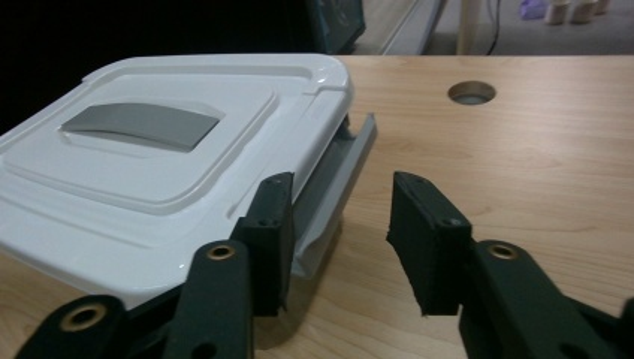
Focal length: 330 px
> How far into the scene is pixel x=453, y=81, counting from the camera?
(A) 38.5 cm
(B) 63.4 cm
A
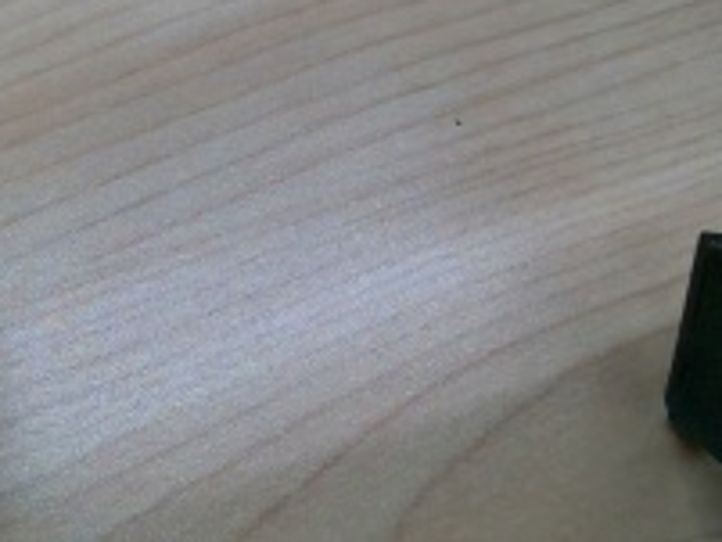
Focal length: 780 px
> How far into the scene is pixel x=152, y=249, counting from the camera?
(A) 20.9 cm
(B) 10.2 cm
(C) 5.0 cm
(D) 42.7 cm
B
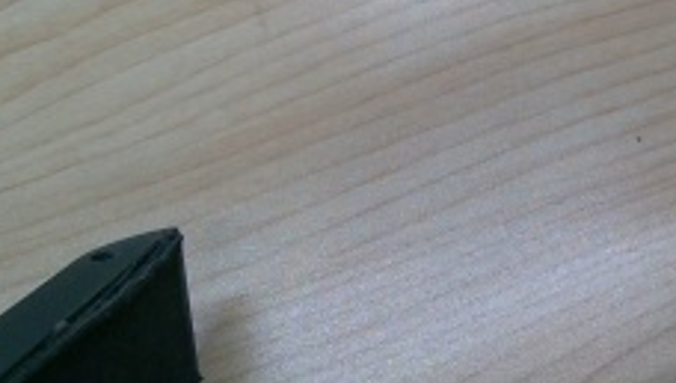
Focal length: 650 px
> How far into the scene is pixel x=615, y=334, counting from the camera?
(A) 4.5 cm
(B) 18.8 cm
(C) 9.2 cm
(D) 38.5 cm
C
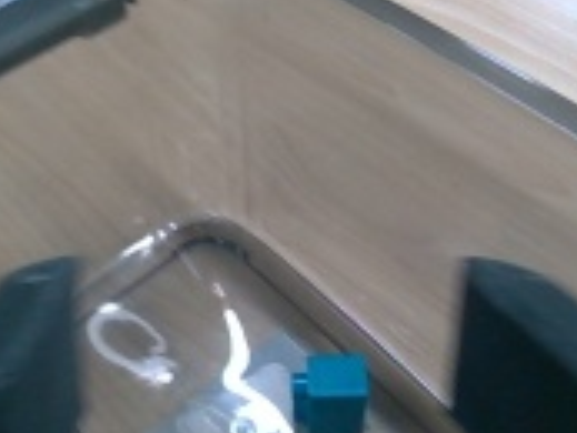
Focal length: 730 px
> How far into the scene is pixel x=145, y=278, counting from the camera?
(A) 16.6 cm
(B) 30.4 cm
B
